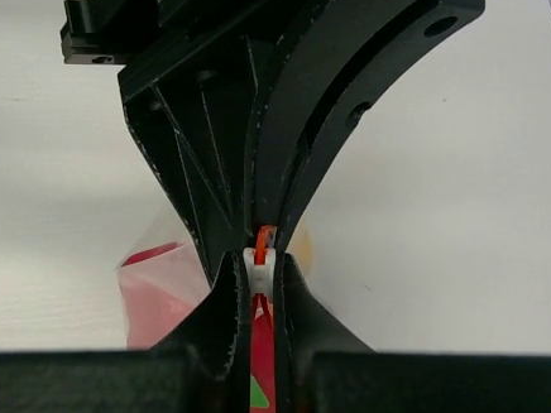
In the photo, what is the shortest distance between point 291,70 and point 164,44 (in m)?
0.04

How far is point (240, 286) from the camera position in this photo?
113 mm

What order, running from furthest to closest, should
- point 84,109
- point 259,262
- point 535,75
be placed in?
point 535,75 → point 84,109 → point 259,262

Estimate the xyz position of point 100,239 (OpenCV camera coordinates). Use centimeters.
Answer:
(-14.8, 2.8, 41.7)

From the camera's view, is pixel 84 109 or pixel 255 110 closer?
pixel 255 110

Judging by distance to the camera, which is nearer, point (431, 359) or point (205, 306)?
point (431, 359)

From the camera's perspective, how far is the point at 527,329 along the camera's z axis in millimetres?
481

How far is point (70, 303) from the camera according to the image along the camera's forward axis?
0.40 meters

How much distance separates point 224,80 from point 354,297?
34.5 centimetres

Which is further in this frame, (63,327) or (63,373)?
(63,327)

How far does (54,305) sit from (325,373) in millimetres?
408

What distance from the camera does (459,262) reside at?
1.599 ft

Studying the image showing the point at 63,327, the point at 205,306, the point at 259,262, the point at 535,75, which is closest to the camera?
the point at 205,306

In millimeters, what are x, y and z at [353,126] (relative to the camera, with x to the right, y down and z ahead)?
(22, -23, 143)

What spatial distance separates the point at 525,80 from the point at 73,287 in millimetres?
541

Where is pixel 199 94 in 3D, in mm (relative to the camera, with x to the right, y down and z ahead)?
(-23, -34, 147)

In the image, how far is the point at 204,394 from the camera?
0.04m

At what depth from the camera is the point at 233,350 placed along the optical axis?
7.9cm

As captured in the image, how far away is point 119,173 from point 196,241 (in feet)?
0.97

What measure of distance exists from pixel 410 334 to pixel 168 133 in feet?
1.18

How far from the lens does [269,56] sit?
11.8cm

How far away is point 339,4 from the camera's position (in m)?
0.09

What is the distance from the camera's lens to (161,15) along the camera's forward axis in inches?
4.50
